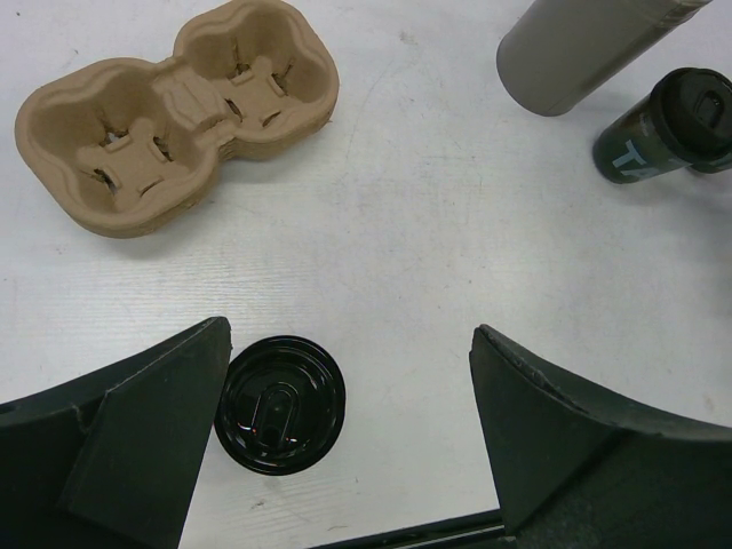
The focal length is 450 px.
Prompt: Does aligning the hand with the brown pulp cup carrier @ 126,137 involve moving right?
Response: no

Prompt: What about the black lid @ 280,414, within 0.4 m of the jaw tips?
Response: yes

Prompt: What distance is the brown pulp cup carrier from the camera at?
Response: Close to 0.323 m.

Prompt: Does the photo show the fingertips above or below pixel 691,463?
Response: In the photo, the fingertips are above pixel 691,463.

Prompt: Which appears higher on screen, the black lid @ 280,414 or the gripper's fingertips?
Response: The gripper's fingertips are higher in the image.

